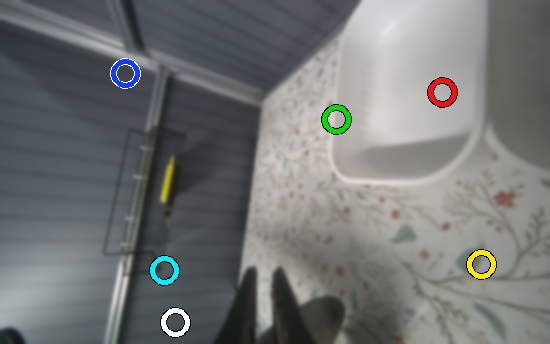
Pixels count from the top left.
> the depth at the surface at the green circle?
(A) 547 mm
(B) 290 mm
(B) 290 mm
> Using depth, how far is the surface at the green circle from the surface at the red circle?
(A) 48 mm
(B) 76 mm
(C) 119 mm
(C) 119 mm
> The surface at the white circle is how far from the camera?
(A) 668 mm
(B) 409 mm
(A) 668 mm
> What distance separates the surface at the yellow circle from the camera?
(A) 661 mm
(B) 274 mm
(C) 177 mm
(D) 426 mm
(C) 177 mm
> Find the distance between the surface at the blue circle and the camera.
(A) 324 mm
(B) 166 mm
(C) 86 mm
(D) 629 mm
(D) 629 mm
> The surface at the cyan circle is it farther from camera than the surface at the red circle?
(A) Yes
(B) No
(A) Yes
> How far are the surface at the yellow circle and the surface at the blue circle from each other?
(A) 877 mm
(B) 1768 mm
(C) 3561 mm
(A) 877 mm
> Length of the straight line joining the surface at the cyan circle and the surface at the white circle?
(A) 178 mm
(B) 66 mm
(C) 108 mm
(A) 178 mm
